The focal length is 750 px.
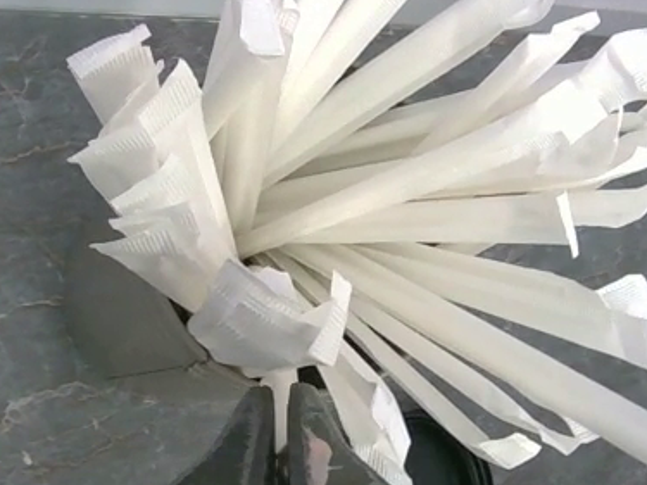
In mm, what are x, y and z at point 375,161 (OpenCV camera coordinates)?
(15, -23, 218)

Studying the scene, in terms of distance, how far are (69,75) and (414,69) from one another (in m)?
0.20

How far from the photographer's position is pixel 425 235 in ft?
0.63

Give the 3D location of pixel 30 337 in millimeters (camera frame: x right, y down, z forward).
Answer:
(-130, 42, 322)

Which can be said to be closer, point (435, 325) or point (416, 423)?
point (435, 325)

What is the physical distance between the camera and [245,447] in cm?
10.6

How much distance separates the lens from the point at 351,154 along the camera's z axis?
0.715ft

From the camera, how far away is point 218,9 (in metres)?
0.40

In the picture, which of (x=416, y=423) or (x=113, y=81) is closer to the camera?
(x=113, y=81)

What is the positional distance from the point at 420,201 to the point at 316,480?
0.371ft

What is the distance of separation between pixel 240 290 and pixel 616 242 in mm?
413

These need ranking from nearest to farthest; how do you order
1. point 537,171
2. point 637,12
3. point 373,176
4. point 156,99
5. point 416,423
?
1. point 156,99
2. point 537,171
3. point 373,176
4. point 416,423
5. point 637,12

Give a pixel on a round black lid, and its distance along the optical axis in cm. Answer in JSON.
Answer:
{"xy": [447, 484], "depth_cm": 39.0}

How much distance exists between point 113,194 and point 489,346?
0.315 ft

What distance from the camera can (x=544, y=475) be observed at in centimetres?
42.8

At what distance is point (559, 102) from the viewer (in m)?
0.17

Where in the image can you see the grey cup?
[126, 321]

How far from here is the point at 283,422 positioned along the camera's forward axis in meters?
0.12

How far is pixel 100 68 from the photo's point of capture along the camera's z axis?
0.13 metres
